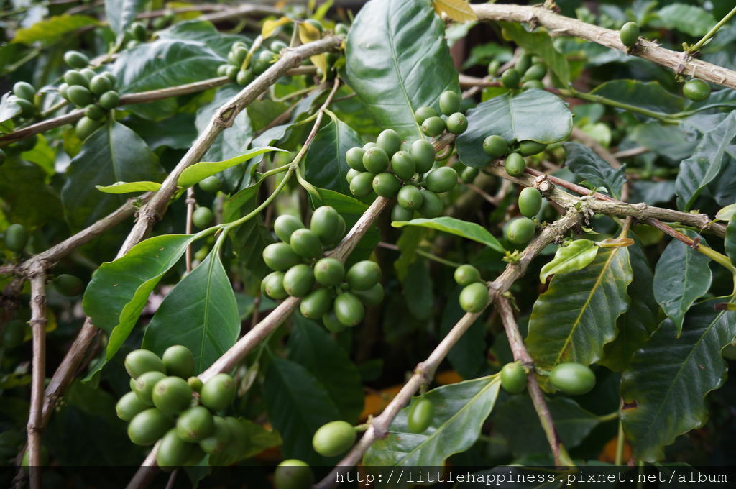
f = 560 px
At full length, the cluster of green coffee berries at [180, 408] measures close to 1.8 in.
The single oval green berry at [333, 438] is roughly 0.4 in across.
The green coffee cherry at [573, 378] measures 0.4 in across.
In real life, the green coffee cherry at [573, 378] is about 0.6 in long.
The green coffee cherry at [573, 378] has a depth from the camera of 7.3 in.
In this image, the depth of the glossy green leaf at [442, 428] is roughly 8.0 in.
